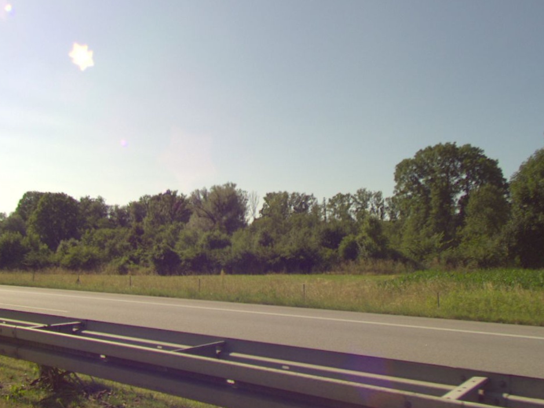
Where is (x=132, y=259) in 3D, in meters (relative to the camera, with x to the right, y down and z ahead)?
(-17.46, 6.79, 70.50)

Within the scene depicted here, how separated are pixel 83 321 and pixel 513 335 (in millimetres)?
8763

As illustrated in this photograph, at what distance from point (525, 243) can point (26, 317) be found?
168ft

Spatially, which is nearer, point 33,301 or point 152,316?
point 152,316

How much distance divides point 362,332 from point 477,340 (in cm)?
202

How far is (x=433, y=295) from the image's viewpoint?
72.5 ft

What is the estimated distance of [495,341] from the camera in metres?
10.8

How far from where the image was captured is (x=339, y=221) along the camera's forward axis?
62.6 metres

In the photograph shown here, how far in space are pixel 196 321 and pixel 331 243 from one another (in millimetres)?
49819

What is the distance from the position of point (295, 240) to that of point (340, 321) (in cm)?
4677

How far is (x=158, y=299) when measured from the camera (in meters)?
19.9

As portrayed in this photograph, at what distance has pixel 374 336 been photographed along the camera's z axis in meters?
10.9

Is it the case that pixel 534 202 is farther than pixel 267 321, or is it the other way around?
pixel 534 202

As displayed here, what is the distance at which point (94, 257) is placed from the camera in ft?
232

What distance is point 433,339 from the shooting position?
1078cm

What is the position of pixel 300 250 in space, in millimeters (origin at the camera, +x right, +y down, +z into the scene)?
(2737, 4612, 58857)

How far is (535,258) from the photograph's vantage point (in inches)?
2144

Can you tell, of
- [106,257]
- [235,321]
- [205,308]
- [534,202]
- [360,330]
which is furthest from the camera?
[106,257]

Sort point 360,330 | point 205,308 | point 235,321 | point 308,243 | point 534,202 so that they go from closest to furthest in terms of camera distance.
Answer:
point 360,330 < point 235,321 < point 205,308 < point 534,202 < point 308,243

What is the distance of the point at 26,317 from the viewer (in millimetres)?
12443

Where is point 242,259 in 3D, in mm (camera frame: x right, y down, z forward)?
(-3247, 5634, 60215)

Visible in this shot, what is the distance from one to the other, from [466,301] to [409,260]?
123ft

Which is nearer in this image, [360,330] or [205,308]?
[360,330]
